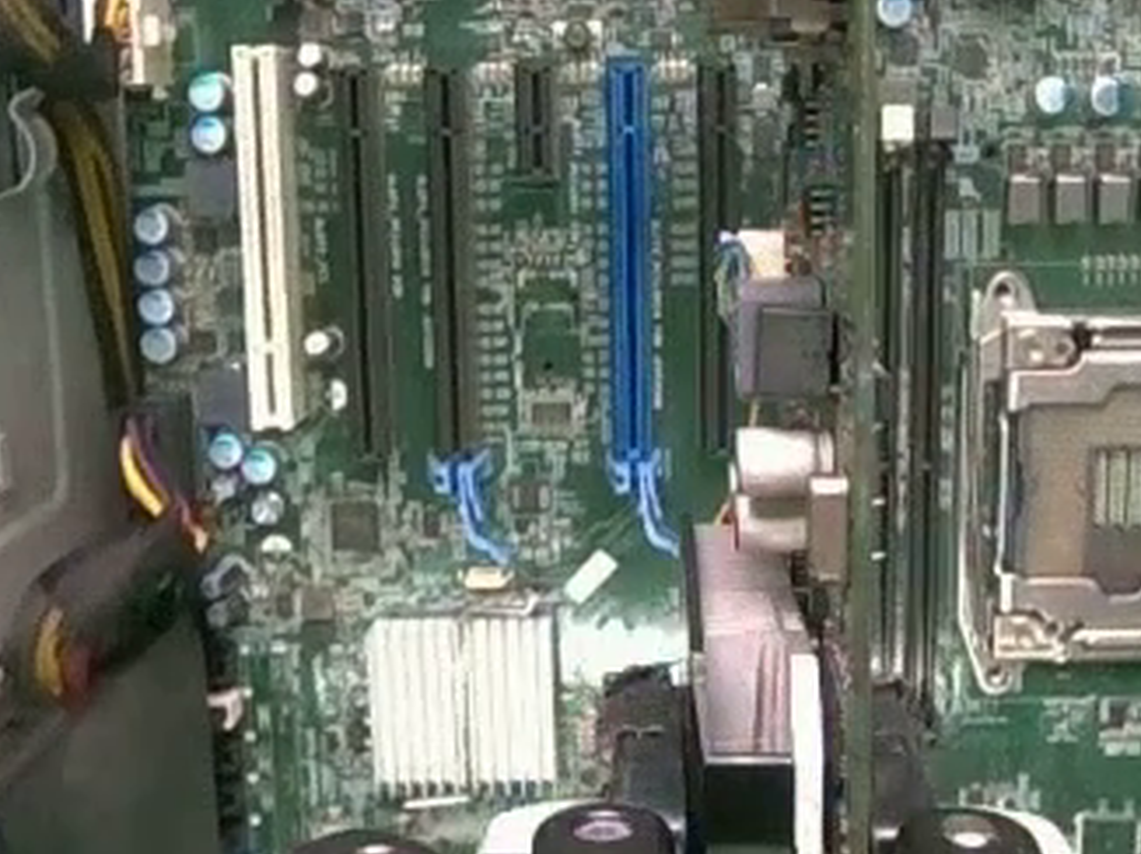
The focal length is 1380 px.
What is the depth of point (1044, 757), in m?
0.338
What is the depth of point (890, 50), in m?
0.315
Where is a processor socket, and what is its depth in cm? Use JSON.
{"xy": [1118, 456], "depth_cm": 32.6}
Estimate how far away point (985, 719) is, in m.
0.337
